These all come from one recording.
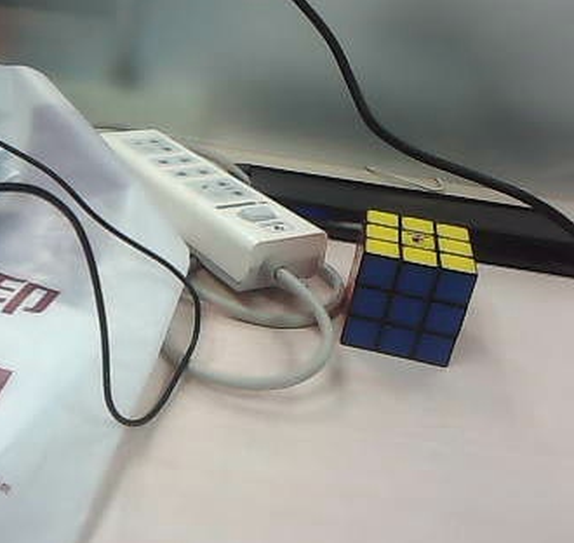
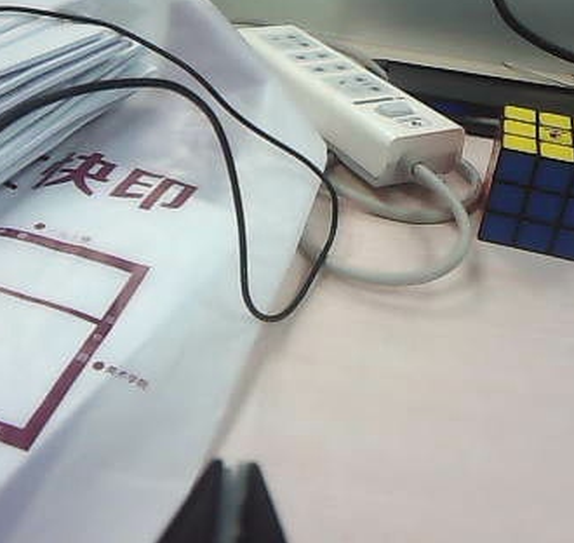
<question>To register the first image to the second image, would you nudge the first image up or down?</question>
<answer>up</answer>
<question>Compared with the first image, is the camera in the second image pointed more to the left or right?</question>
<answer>left</answer>
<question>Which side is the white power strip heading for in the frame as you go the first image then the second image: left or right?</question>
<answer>right</answer>
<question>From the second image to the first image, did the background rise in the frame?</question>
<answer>no</answer>
